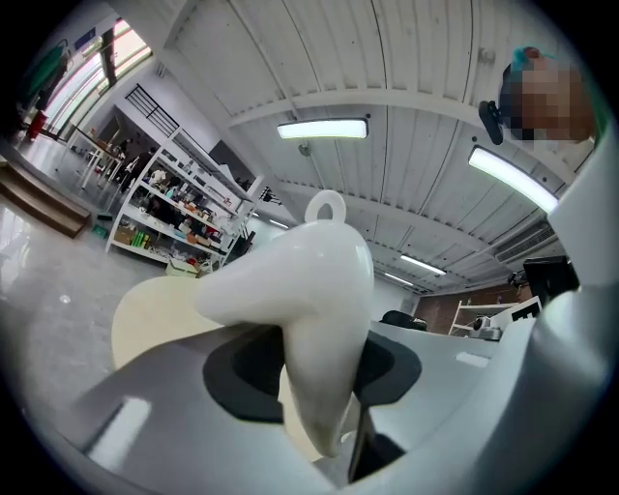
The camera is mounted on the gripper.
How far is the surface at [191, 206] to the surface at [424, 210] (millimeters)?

3908 mm

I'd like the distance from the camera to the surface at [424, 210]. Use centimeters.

210.3 cm

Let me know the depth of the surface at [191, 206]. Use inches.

76.7 in

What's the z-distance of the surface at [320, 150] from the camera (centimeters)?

213.9 cm

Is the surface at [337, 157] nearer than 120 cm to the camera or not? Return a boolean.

false

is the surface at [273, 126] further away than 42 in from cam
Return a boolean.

true

